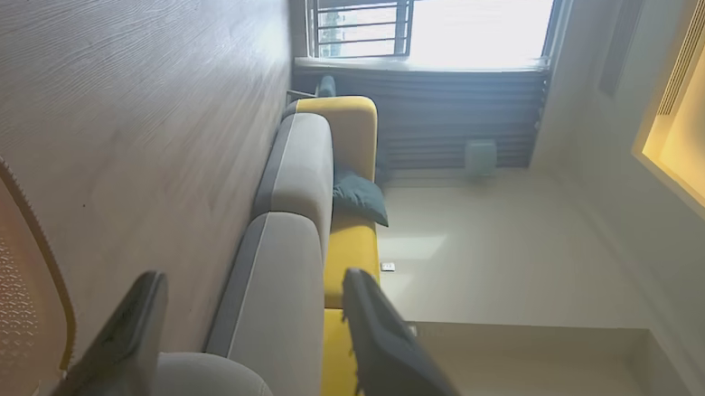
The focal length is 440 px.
**Need depth of the surface at column 421, row 81 from the camera.**
roughly 4.11 meters

**Can you tell how far the surface at column 644, row 202 is from the camera?**
roughly 3.60 meters

**the camera and the surface at column 479, row 8 less than 2.3 meters apart?**
nope

**is the surface at column 6, row 176 closer than 0.9 meters to the camera**
yep

**How far off is the surface at column 509, row 372 from whoever took this picture?**
roughly 2.93 meters

**Work out how far the surface at column 6, row 176 is from the surface at column 421, row 81.**
roughly 3.96 meters

